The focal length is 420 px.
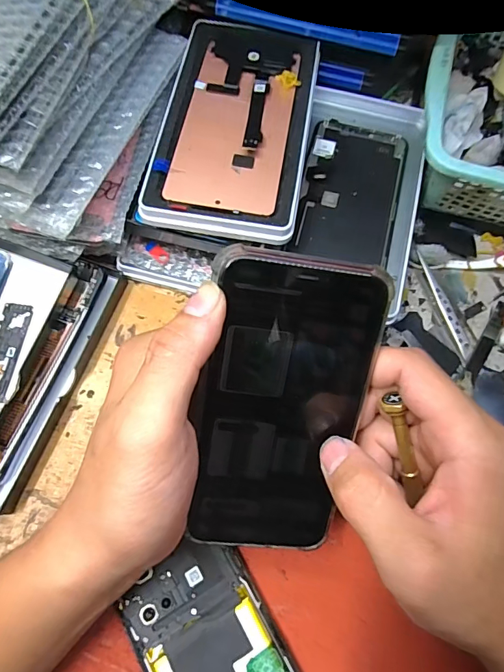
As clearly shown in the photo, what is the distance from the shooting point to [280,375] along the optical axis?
0.188 m

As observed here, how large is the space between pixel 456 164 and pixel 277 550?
27.3cm

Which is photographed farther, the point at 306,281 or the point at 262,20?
the point at 262,20

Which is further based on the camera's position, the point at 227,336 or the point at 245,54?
the point at 245,54

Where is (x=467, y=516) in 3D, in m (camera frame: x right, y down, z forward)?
(0.082, 0.069, 0.160)

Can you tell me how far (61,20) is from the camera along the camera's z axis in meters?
0.229

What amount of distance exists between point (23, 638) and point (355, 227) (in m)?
0.295

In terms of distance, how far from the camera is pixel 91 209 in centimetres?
28.7

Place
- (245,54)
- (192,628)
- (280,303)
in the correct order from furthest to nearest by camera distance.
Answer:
1. (245,54)
2. (192,628)
3. (280,303)

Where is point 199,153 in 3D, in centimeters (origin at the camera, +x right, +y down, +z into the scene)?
(-3.5, -12.0, 27.8)

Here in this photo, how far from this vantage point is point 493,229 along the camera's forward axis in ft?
1.079

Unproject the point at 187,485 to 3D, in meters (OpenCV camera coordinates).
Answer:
(-0.025, 0.058, 0.163)

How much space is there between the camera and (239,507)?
0.213 meters

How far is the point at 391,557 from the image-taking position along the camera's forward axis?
0.154 meters

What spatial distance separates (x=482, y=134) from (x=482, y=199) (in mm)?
74

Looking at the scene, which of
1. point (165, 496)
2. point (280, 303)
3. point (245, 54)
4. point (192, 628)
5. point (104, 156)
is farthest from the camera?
point (245, 54)

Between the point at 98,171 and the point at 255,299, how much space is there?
167 mm

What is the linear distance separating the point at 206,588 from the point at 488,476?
17.2 cm

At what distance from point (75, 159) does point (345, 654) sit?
34.3 centimetres

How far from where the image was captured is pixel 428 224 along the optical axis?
34.0cm

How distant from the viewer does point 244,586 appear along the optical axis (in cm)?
24.7

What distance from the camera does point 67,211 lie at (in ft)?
0.857

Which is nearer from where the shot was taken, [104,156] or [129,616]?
[129,616]
